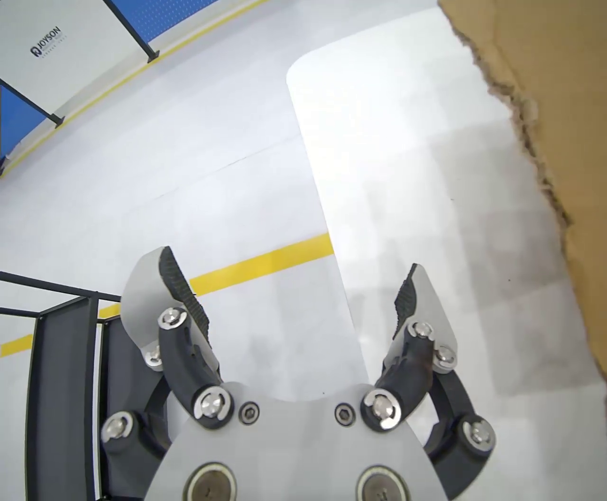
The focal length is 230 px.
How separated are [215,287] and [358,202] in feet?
3.189

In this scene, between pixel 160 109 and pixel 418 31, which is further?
pixel 160 109

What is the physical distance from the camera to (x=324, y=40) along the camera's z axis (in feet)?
4.465

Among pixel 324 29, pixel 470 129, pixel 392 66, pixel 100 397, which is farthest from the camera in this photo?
pixel 324 29

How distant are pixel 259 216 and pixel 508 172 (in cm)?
99.8

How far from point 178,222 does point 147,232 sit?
217 millimetres

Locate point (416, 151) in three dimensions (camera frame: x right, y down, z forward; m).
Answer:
(0.118, -0.101, 0.215)

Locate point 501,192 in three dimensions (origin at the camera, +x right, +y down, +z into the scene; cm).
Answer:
(17.4, -5.3, 18.1)

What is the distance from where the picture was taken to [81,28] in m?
1.712

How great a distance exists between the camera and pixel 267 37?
1.556 metres

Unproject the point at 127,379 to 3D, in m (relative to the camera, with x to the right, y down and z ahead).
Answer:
(-0.702, 0.519, 0.915)

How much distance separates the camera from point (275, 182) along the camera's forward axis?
114.1 cm

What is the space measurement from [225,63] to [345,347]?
203.3 centimetres

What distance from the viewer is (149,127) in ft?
5.370

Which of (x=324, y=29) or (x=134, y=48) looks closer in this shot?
(x=324, y=29)

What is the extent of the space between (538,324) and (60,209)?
255.9 centimetres

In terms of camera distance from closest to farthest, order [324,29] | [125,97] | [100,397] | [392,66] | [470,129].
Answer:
[470,129] → [392,66] → [100,397] → [324,29] → [125,97]

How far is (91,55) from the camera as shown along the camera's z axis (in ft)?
6.309

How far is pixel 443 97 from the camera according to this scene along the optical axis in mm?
226

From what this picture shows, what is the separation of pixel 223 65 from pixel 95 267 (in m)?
1.643

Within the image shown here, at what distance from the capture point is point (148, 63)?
6.627 ft

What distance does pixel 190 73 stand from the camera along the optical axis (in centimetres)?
170.5

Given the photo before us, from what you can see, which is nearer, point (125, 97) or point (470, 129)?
point (470, 129)
